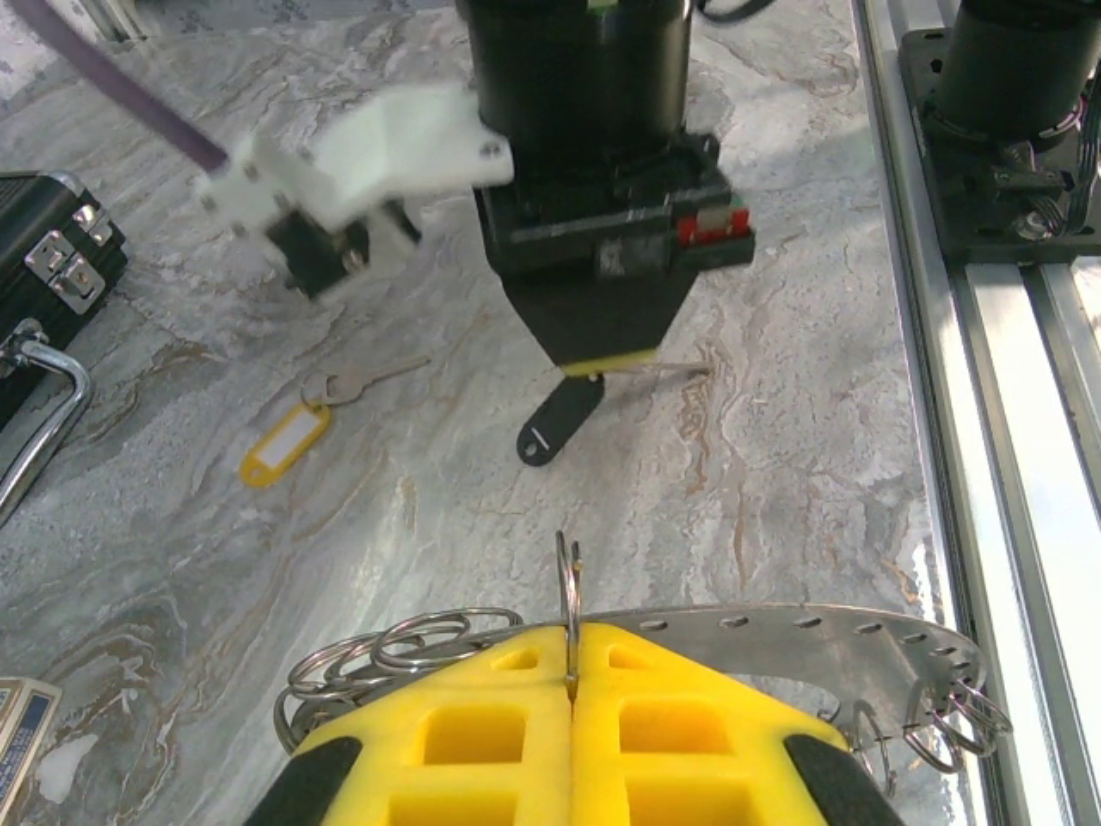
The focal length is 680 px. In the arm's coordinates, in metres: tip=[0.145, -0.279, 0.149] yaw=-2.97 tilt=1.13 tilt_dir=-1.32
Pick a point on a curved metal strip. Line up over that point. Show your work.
Curved metal strip: pixel (776, 627)
Going straight down, the gripper lands at: (650, 817)
Error right in the image ≈ 0.031 m
Error up in the image ≈ 0.009 m
Image right, in the arm's axes = (cos(yaw), sin(yaw)) = (cos(-2.97), sin(-2.97)) = (-0.985, -0.171)
Image up, in the arm's axes = (-sin(yaw), cos(yaw)) = (0.171, -0.985)
Move = error right · image right + error up · image up = 0.031 · (-0.985, -0.171) + 0.009 · (0.171, -0.985) = (-0.029, -0.014) m
Goal = tip + move = (0.145, -0.279) + (-0.029, -0.014) = (0.116, -0.293) m
Length of the move = √((-0.029)² + (-0.014)²) = 0.032 m
Lined up before the move (within 0.02 m)? 0.032 ≥ 0.02, so no
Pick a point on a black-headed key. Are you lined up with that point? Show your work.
Black-headed key: pixel (558, 424)
Going straight down, the gripper lands at: (650, 817)
Error right in the image ≈ -0.025 m
Error up in the image ≈ 0.136 m
Image right, in the arm's axes = (cos(yaw), sin(yaw)) = (cos(-2.97), sin(-2.97)) = (-0.985, -0.171)
Image up, in the arm's axes = (-sin(yaw), cos(yaw)) = (0.171, -0.985)
Move = error right · image right + error up · image up = -0.025 · (-0.985, -0.171) + 0.136 · (0.171, -0.985) = (0.048, -0.130) m
Goal = tip + move = (0.145, -0.279) + (0.048, -0.130) = (0.193, -0.409) m
Length of the move = √(0.048² + (-0.130)²) = 0.139 m
Lined up (within 0.02 m)? 0.139 ≥ 0.02, so no
